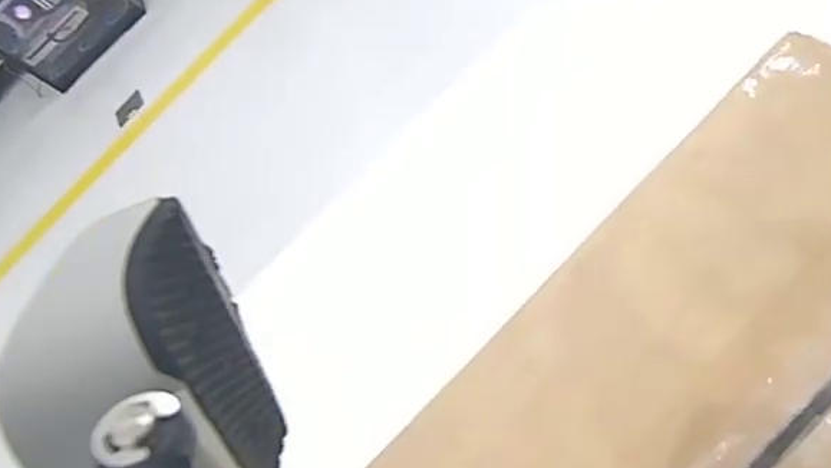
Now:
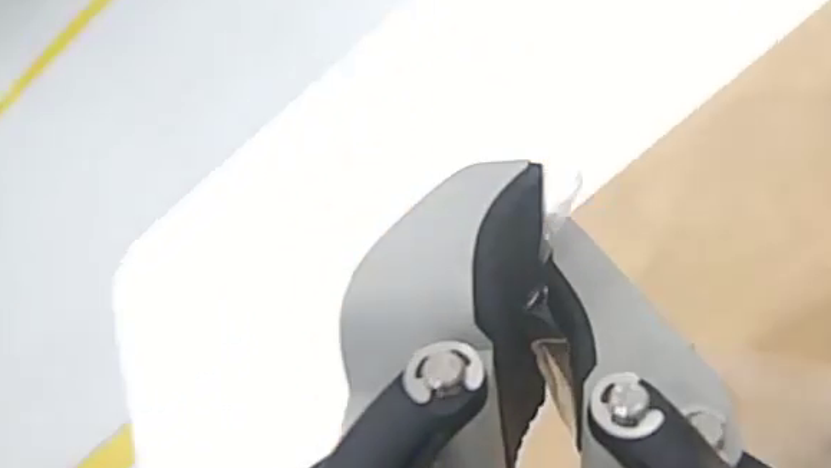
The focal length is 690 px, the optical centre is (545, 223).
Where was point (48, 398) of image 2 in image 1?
out of view
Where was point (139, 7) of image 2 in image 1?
[102, 207]
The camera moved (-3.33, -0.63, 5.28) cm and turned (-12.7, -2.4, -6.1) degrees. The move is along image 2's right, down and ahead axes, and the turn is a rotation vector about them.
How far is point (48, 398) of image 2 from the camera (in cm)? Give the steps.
Same point in image 1: out of view, so can't triangulate
Depth by eye ≈ 163.2 cm
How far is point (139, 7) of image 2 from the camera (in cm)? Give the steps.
Same point in image 1: (102, 207)
Lens distortion: too large to triangulate
Depth by eye ≈ 199.6 cm
